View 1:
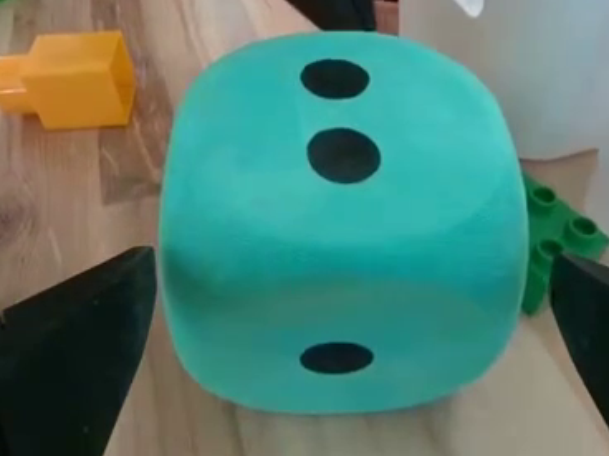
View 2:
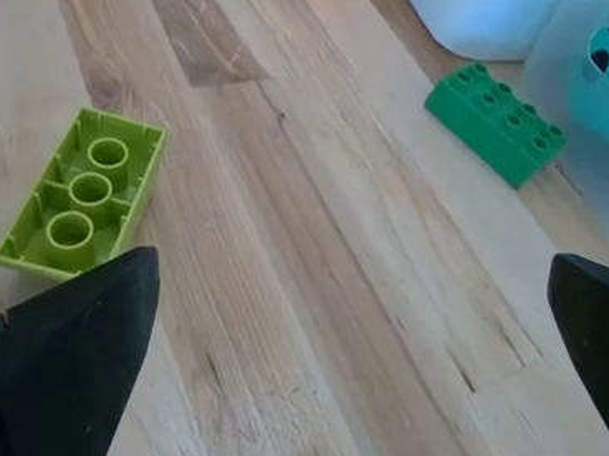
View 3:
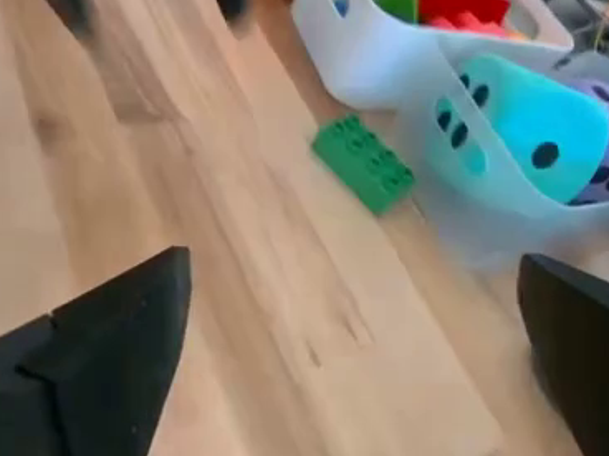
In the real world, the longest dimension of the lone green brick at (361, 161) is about 0.067 m.
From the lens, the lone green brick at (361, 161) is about 0.333 m away.
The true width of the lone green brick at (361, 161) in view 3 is 0.037 m.
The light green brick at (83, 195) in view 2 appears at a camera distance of 0.177 m.
